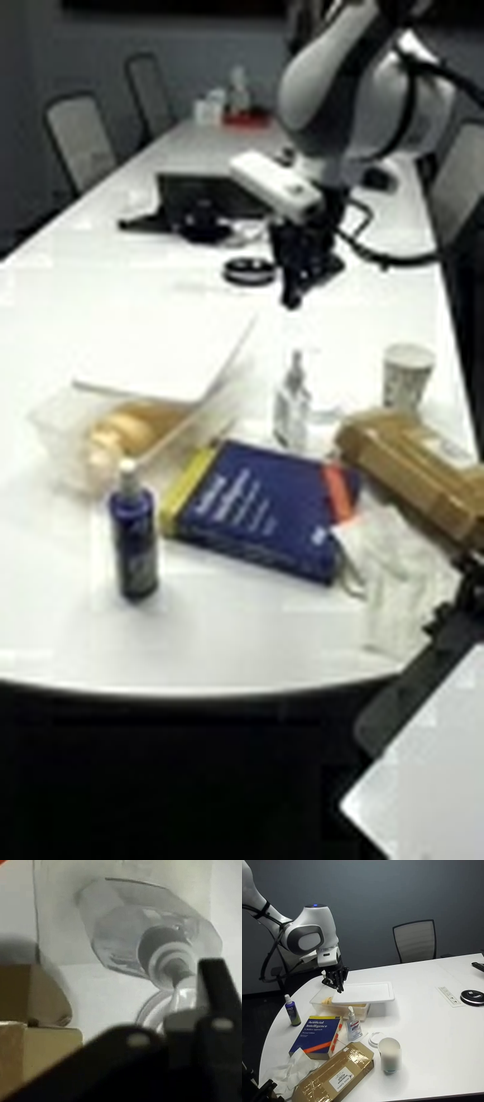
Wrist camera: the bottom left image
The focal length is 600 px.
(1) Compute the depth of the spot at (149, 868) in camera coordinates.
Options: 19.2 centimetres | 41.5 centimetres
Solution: 41.5 centimetres
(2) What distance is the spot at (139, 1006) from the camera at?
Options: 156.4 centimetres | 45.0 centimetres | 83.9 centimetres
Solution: 45.0 centimetres
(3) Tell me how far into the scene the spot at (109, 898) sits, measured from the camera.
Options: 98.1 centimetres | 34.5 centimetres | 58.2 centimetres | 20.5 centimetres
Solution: 34.5 centimetres
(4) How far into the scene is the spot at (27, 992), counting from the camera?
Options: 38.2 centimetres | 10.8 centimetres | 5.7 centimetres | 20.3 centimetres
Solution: 38.2 centimetres
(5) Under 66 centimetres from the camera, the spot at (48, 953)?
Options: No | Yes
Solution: Yes
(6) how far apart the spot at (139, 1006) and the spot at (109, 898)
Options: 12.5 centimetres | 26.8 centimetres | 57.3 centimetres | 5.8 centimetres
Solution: 12.5 centimetres
